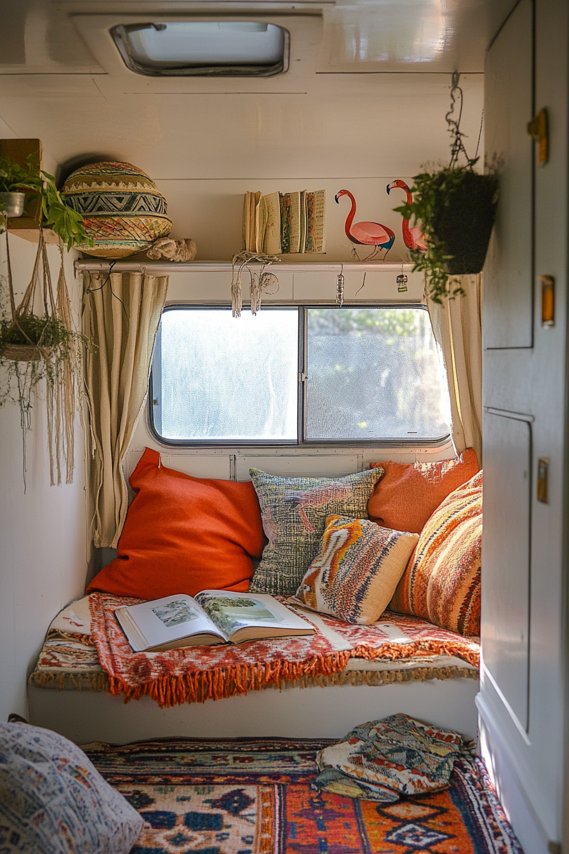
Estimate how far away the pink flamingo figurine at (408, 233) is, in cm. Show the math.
Edges: (396, 179), (420, 250)
True span ≈ 37.4 cm
Span in pixels = √((420 - 396)² + (250 - 179)²) = 75 px
Focal length ≈ 710 px
Distance from the camera = focal length · true span / span in pixels = 710 · 37.4 / 75 = 354.1 cm
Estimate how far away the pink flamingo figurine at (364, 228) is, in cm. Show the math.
Edges: (335, 196), (390, 247)
True span ≈ 37.8 cm
Span in pixels = √((390 - 335)² + (247 - 196)²) = 75 px
Distance from the camera = focal length · true span / span in pixels = 710 · 37.8 / 75 = 357.8 cm
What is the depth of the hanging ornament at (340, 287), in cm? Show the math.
Edges: (341, 270), (339, 305)
True span ≈ 17.8 cm
Span in pixels = √((341 - 339)² + (305 - 270)²) = 35 px
Distance from the camera = focal length · true span / span in pixels = 710 · 17.8 / 35 = 361.1 cm
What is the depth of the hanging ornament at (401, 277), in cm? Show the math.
Edges: (403, 263), (403, 292)
True span ≈ 14.8 cm
Span in pixels = 292 - 263 = 29 px
Distance from the camera = focal length · true span / span in pixels = 710 · 14.8 / 29 = 362.3 cm
